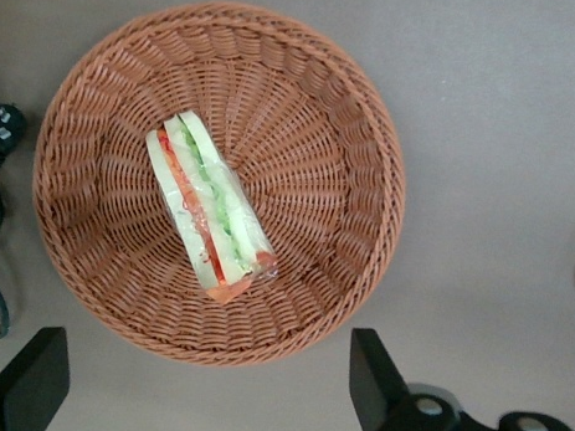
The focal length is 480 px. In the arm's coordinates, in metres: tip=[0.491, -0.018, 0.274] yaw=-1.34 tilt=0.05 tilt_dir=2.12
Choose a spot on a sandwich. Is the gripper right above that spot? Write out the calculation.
Sandwich: pixel (210, 205)
Spot straight below the gripper: (241, 212)
Error right in the image ≈ -0.022 m
Error up in the image ≈ 0.004 m
Image right, in the arm's axes = (cos(yaw), sin(yaw)) = (cos(-1.34), sin(-1.34)) = (0.229, -0.973)
Image up, in the arm's axes = (-sin(yaw), cos(yaw)) = (0.973, 0.229)
Move = error right × image right + error up × image up = -0.022 × (0.229, -0.973) + 0.004 × (0.973, 0.229) = (-0.001, 0.022) m
Goal = tip + move = (0.491, -0.018) + (-0.001, 0.022) = (0.490, 0.004) m
Distance to move = √((-0.001)² + 0.022²) = 0.022 m
Lined up (within 0.02 m)? 0.022 ≥ 0.02, so no
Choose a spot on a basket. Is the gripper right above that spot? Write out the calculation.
Basket: pixel (333, 126)
Spot straight below the gripper: (241, 212)
Error right in the image ≈ 0.073 m
Error up in the image ≈ 0.053 m
Image right, in the arm's axes = (cos(yaw), sin(yaw)) = (cos(-1.34), sin(-1.34)) = (0.229, -0.973)
Image up, in the arm's axes = (-sin(yaw), cos(yaw)) = (0.973, 0.229)
Move = error right × image right + error up × image up = 0.073 × (0.229, -0.973) + 0.053 × (0.973, 0.229) = (0.068, -0.059) m
Goal = tip + move = (0.491, -0.018) + (0.068, -0.059) = (0.559, -0.077) m
Distance to move = √(0.068² + (-0.059)²) = 0.090 m
Lined up (within 0.02 m)? 0.090 ≥ 0.02, so no
